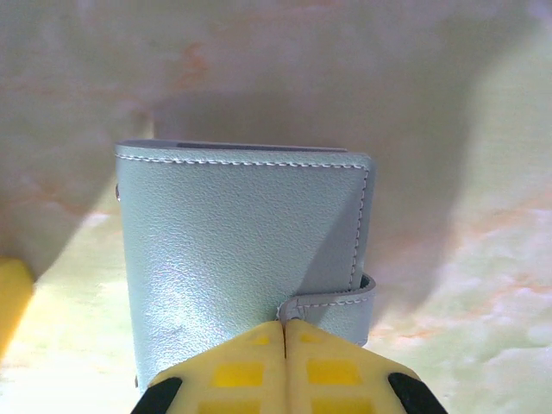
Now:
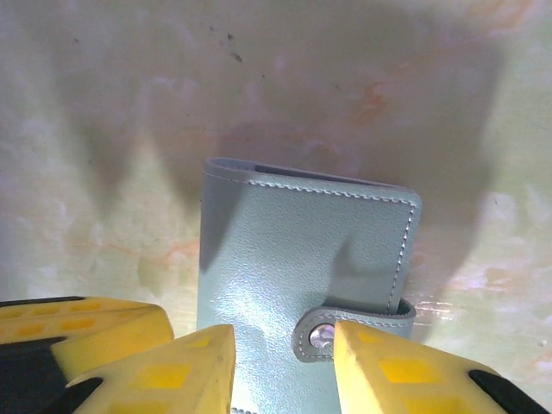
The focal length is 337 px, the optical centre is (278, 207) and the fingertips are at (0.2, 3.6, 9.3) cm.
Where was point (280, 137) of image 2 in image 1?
[88, 94]
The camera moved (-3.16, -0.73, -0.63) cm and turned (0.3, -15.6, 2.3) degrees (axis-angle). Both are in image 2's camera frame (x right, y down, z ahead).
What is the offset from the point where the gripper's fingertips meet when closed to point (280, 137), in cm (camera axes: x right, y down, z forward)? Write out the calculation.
Match in image 1: (88, 94)
Lens distortion: small
Without the rotation = (88, 94) rotated by (-0.3, 15.6, -2.3) degrees = (192, 113)
Shift in x = 192 − 280 = -88 px
Pixels from centre = 192 − 278 = -86 px
Depth = (focal length × move right − pixels from centre × move ahead) ÷ shift = (337 × (-3.16) − (-86) × (-0.63)) ÷ (-88) = (-1064.92 − 54.18) ÷ (-88) = -1119.1 ÷ (-88) = 12.7 cm
Right of the camera = (x − centre x) × depth ÷ focal length = (280 − 278) × 12.7 ÷ 337 = 0.1 cm
Down from the camera = (y − centre y) × depth ÷ focal length = (137 − 207) × 12.7 ÷ 337 = -2.6 cm
Offset = (right, down, depth) − fingertips = (0.1, -2.6, 12.7) − (0.2, 3.6, 9.3) = (-0.1, -6.2, 3.4) cm
Is that point where the fingertips would close? no
